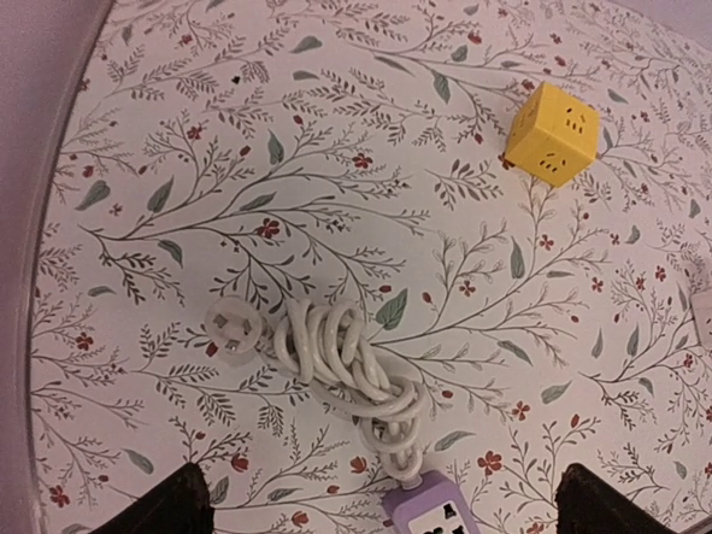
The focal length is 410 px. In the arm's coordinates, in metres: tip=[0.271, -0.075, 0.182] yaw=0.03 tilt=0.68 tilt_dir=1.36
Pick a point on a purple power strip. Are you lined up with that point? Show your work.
Purple power strip: at (435, 524)
Where the gripper would land, going straight down: (332, 419)
Gap right in the image ~ 0.065 m
Gap up in the image ~ -0.070 m
Image right, in the arm's axes = (cos(yaw), sin(yaw)) = (cos(0.03), sin(0.03)) = (1.000, 0.030)
Image up, in the arm's axes = (-sin(yaw), cos(yaw)) = (-0.030, 1.000)
Move = gap right * image right + gap up * image up = 0.065 * (1.000, 0.030) + (-0.070) * (-0.030, 1.000) = (0.067, -0.068) m
Goal = tip + move = (0.271, -0.075) + (0.067, -0.068) = (0.338, -0.143) m
Length of the move = sqrt(0.067**2 + (-0.068)**2) = 0.095 m
Lined up (within 0.02 m)? 0.095 >= 0.02, so no
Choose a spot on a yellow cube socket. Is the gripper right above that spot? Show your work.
Yellow cube socket: at (555, 129)
Where the gripper would land, going straight down: (332, 419)
Gap right in the image ~ 0.161 m
Gap up in the image ~ 0.211 m
Image right, in the arm's axes = (cos(yaw), sin(yaw)) = (cos(0.03), sin(0.03)) = (1.000, 0.030)
Image up, in the arm's axes = (-sin(yaw), cos(yaw)) = (-0.030, 1.000)
Move = gap right * image right + gap up * image up = 0.161 * (1.000, 0.030) + 0.211 * (-0.030, 1.000) = (0.155, 0.216) m
Goal = tip + move = (0.271, -0.075) + (0.155, 0.216) = (0.426, 0.141) m
Length of the move = sqrt(0.155**2 + 0.216**2) = 0.266 m
Lined up (within 0.02 m)? 0.266 >= 0.02, so no
